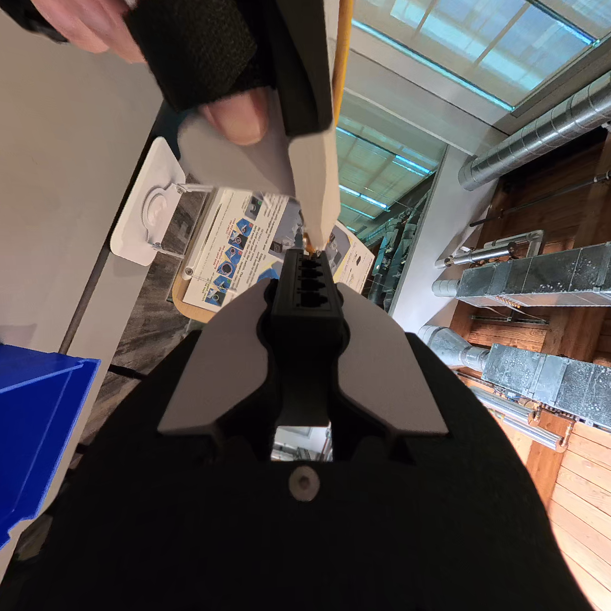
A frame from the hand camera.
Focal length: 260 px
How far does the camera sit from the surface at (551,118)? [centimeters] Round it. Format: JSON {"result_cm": 216}
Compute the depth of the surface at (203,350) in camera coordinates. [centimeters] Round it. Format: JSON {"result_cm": 8}
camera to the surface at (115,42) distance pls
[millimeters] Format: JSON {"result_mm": 87}
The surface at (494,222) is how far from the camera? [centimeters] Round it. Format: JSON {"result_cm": 327}
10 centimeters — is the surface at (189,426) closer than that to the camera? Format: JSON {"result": true}
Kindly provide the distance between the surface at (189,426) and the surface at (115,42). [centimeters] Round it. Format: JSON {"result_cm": 13}
